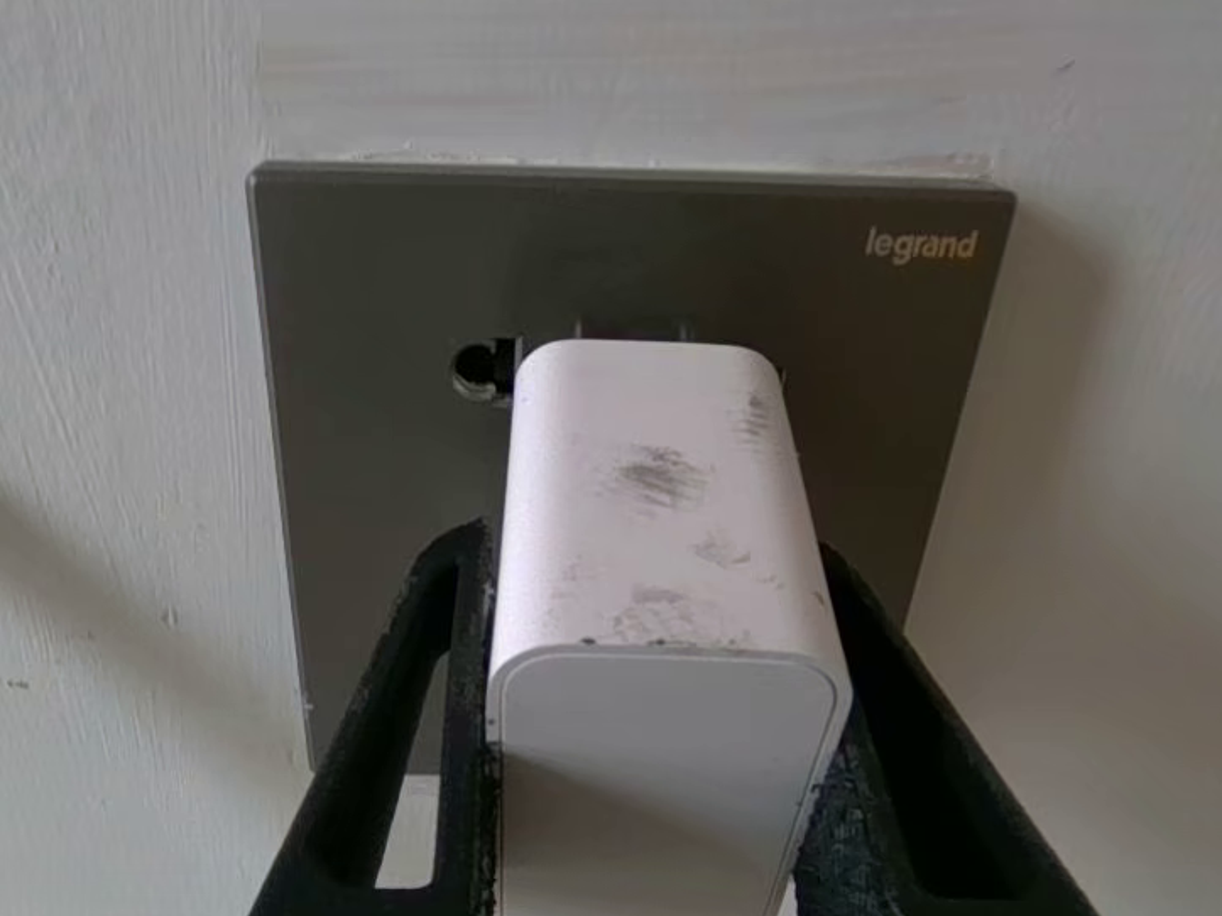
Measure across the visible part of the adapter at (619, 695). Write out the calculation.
Actual size ≈ 3.1 cm
Endpoints: (487, 695), (851, 695)
Size in the image = 851 - 487 = 364 px
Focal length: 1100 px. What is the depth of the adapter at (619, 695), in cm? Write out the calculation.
Depth = focal length · actual size / size in the image = 1100 · 3.1 / 364 = 9.4 cm
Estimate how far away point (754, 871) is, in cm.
10.8
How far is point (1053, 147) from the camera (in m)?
0.131
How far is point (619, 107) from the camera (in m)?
0.126
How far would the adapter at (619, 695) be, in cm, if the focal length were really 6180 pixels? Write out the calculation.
Depth = focal length · actual size / size in the image = 6180 · 3.1 / 364 = 52.6 cm
